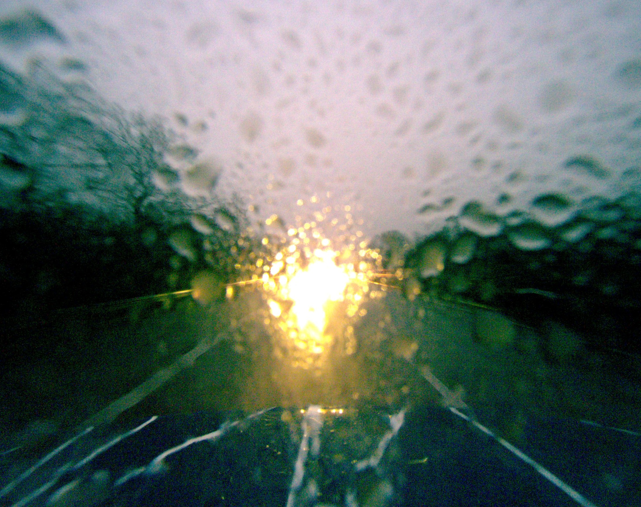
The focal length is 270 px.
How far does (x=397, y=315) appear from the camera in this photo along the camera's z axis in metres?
9.07

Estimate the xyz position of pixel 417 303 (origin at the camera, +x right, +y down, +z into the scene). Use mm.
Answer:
(4273, 2233, 11800)

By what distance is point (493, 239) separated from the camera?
58194 mm

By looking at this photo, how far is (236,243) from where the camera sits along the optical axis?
65811 mm

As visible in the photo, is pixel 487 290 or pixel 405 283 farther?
pixel 405 283

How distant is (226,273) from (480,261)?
54.0 metres

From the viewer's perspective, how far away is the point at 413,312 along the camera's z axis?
971 centimetres

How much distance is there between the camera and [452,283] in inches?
547

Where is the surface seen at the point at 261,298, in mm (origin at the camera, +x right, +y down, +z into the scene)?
(-3667, 2828, 16595)

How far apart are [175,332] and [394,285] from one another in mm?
17636

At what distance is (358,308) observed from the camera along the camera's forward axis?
10.8 meters

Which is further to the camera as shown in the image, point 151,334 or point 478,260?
point 478,260

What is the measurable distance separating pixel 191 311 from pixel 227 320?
11.4 feet

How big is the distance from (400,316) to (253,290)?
16.7 meters

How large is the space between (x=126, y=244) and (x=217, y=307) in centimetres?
3717

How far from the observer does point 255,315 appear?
33.1 feet

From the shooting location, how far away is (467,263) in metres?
58.5

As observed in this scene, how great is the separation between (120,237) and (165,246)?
45.1 feet

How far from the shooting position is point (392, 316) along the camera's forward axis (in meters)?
9.11

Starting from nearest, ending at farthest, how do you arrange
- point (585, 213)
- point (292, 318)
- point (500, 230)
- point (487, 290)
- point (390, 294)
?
point (292, 318) < point (487, 290) < point (390, 294) < point (500, 230) < point (585, 213)

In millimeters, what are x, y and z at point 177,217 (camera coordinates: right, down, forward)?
(-20528, -5003, 38623)

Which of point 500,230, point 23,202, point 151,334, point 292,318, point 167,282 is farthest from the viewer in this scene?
point 500,230

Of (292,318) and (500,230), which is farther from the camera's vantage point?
(500,230)
